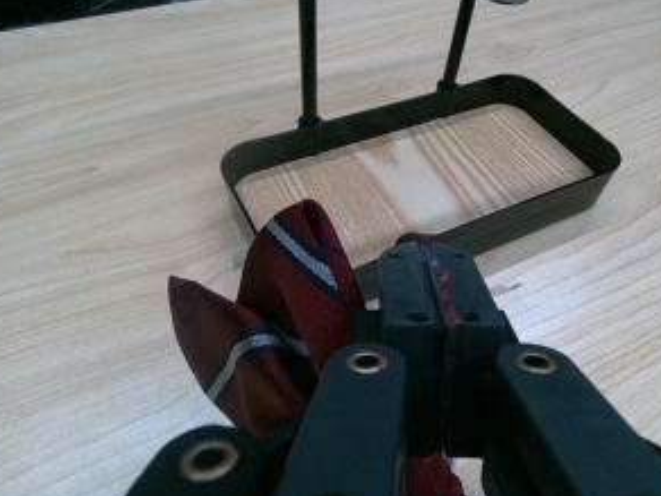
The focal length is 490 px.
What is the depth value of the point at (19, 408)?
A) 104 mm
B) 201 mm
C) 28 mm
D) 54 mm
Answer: B) 201 mm
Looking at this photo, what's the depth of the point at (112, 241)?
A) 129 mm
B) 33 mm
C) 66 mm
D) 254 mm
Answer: D) 254 mm
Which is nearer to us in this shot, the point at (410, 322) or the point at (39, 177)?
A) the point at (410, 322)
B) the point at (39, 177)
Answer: A) the point at (410, 322)
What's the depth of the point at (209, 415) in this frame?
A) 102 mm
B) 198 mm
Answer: B) 198 mm
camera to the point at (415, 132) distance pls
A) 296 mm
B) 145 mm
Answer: A) 296 mm
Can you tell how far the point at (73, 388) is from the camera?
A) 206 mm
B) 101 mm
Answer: A) 206 mm
